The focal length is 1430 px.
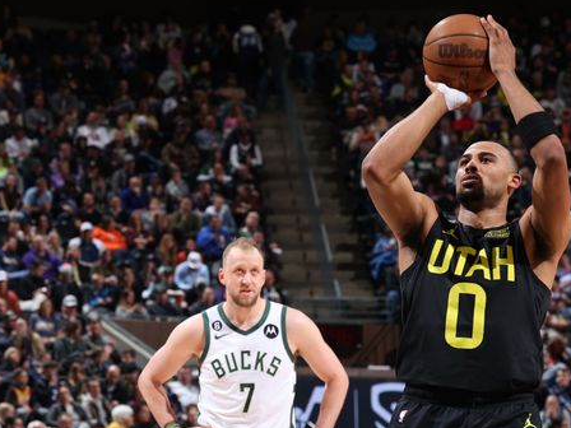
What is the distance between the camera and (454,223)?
618 cm

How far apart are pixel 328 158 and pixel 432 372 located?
22.3 m

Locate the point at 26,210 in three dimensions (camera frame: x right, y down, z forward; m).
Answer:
(-3.98, -0.05, 22.01)

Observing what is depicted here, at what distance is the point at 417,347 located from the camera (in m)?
5.90

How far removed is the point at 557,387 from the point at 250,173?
870 cm

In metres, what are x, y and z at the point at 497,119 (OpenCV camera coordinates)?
(3.94, -1.76, 26.48)

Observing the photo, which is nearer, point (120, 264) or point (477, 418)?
point (477, 418)

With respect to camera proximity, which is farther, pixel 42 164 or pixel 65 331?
pixel 42 164

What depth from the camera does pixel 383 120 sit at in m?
26.4

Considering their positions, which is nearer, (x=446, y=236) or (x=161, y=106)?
(x=446, y=236)

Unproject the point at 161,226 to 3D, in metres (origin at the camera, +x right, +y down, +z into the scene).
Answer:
(-1.95, 0.19, 22.41)

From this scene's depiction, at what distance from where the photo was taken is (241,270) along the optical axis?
7.77 meters

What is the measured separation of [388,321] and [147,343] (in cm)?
404

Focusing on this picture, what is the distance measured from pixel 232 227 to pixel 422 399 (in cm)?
1679

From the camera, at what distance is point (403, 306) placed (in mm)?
6080

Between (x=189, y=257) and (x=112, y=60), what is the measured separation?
26.9 ft

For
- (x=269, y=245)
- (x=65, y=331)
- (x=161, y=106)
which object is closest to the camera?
(x=65, y=331)

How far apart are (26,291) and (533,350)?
14.5 meters

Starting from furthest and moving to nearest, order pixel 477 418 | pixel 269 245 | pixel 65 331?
pixel 269 245, pixel 65 331, pixel 477 418

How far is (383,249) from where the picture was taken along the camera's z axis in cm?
2321

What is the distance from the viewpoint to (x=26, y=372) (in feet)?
55.2

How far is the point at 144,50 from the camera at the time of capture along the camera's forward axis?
2851 cm

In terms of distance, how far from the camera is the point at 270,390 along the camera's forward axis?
762 centimetres
